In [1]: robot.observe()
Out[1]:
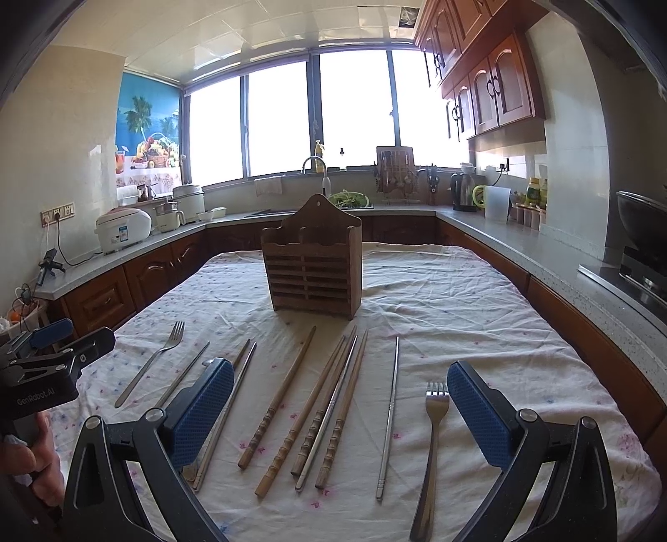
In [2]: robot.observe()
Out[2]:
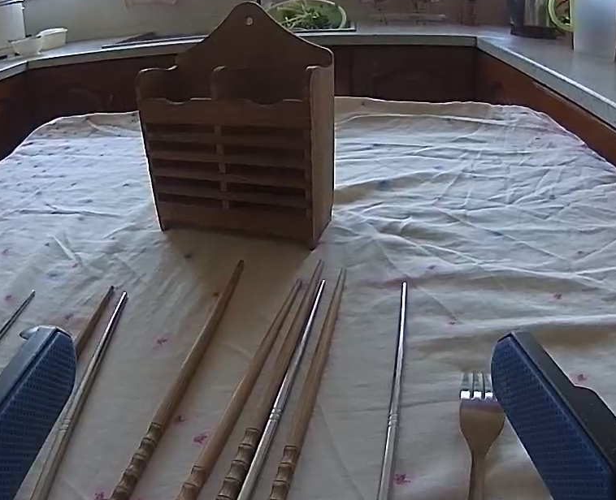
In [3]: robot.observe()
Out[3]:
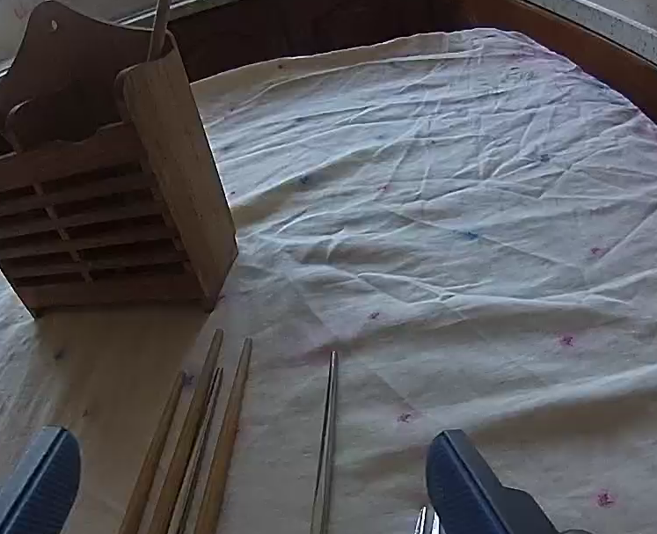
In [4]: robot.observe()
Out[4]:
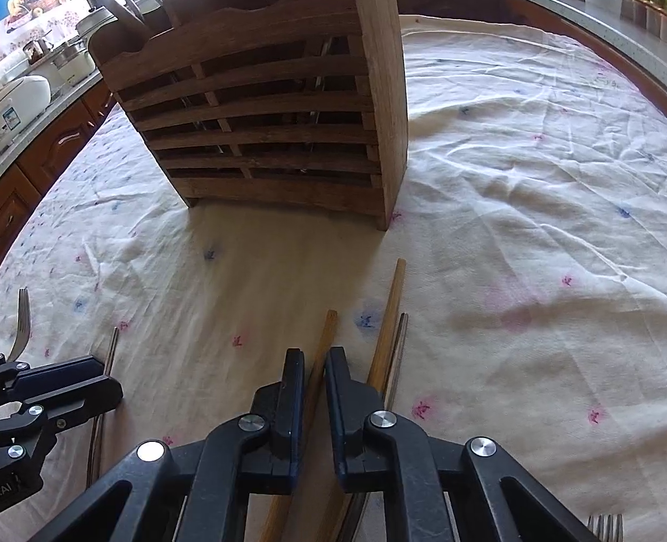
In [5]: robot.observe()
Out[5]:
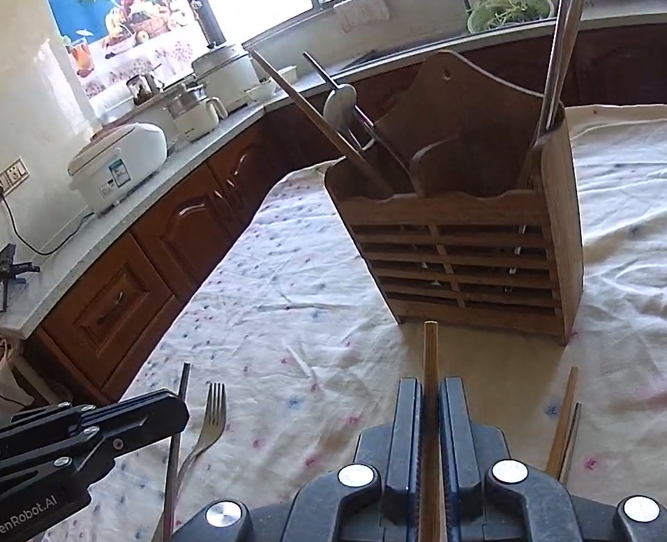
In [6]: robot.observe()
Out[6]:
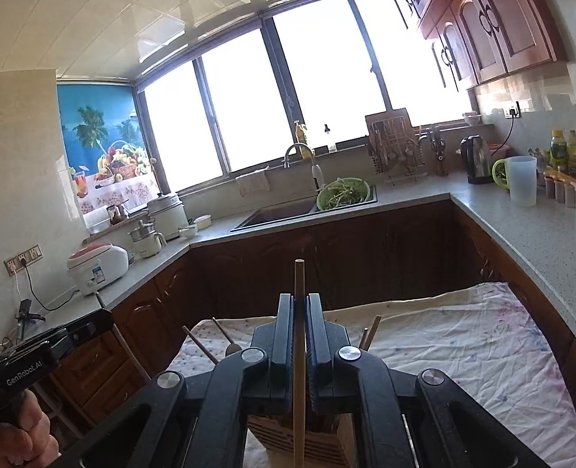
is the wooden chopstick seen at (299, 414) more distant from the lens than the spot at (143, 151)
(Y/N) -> N
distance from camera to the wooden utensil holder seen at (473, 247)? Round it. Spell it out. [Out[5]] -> Twenty-five centimetres
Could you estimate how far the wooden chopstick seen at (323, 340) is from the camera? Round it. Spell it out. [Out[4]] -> Thirteen centimetres
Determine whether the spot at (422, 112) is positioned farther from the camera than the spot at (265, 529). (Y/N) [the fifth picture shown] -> Y
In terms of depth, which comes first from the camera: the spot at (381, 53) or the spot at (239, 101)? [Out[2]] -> The spot at (239, 101)
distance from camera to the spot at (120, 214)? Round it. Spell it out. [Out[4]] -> Twenty-three centimetres
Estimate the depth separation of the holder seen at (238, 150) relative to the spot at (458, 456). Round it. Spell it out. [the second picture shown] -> Sixteen centimetres
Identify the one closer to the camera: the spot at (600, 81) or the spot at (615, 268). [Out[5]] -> The spot at (615, 268)
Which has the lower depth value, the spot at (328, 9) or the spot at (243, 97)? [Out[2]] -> The spot at (243, 97)
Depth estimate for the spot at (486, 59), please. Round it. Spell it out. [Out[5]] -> One hundred eight centimetres
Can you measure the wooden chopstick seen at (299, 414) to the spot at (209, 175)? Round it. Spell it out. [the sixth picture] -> Two hundred twenty-seven centimetres
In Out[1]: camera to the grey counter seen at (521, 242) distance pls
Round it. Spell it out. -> Sixty-one centimetres
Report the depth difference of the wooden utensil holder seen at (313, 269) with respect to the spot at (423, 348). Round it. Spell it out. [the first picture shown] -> Seven centimetres
